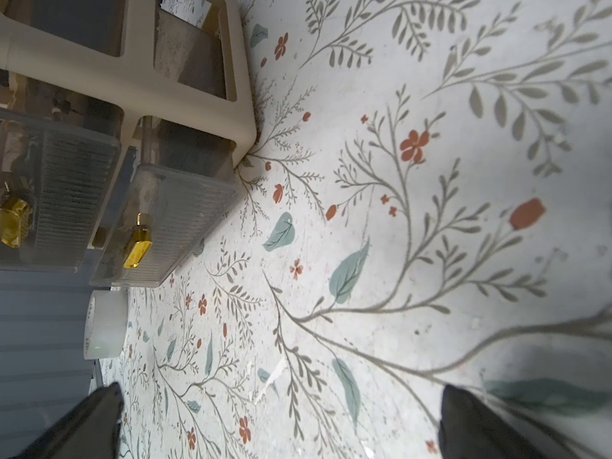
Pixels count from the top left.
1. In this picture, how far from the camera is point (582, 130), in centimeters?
The depth is 9.6 cm.
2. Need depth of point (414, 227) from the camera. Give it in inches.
5.2 in from the camera.
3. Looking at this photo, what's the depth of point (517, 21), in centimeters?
Point (517, 21) sits about 11.1 cm away.
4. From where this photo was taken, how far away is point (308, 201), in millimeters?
Point (308, 201) sits about 187 mm away.
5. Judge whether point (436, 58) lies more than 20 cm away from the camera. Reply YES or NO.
NO
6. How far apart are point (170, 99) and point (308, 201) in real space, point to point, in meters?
I get 0.100 m.
